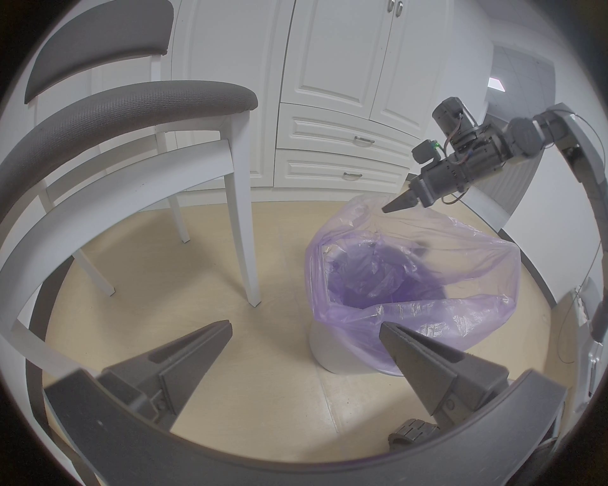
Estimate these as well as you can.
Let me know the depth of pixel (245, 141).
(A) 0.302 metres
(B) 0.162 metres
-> B
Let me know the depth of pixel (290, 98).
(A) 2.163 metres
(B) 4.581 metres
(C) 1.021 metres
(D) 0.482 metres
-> D
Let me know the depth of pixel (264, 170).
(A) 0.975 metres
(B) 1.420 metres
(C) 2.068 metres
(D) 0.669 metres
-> D
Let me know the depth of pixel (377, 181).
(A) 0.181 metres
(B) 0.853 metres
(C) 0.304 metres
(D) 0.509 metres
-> B
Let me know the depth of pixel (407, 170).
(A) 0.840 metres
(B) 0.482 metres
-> A
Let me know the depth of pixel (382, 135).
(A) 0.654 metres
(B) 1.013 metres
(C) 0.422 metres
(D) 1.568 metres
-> A
